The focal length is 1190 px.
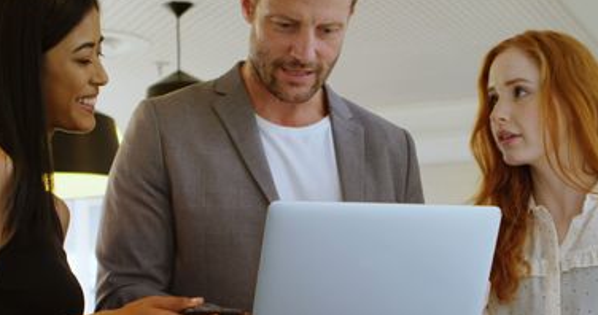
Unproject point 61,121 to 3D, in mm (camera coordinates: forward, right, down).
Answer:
(1711, -335, -51)

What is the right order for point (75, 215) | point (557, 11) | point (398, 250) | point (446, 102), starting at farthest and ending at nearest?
point (75, 215) → point (446, 102) → point (557, 11) → point (398, 250)

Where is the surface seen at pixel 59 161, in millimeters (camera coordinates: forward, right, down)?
(4031, -795, 13)

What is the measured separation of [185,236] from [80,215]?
631 centimetres

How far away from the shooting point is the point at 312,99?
6.58 feet

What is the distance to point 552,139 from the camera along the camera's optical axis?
2.11m

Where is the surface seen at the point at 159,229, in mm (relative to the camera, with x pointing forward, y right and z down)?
(1858, -214, 112)

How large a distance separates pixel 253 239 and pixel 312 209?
0.38 m

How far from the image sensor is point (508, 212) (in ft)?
7.14

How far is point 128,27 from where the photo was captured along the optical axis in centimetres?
492

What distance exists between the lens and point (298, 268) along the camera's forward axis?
151 cm

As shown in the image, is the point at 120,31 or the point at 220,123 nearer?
the point at 220,123

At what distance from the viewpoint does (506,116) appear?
2.12m

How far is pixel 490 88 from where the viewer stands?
7.22 ft

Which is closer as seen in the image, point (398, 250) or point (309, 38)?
point (398, 250)

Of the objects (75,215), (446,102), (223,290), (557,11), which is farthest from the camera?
(75,215)

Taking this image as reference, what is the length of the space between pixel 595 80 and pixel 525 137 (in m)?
0.17

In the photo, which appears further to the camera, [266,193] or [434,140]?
[434,140]

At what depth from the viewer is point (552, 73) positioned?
214 cm

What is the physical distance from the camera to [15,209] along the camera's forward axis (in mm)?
1547

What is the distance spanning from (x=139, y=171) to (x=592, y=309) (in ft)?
2.61

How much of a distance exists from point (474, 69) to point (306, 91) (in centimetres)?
405

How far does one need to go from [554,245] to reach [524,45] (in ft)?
1.23
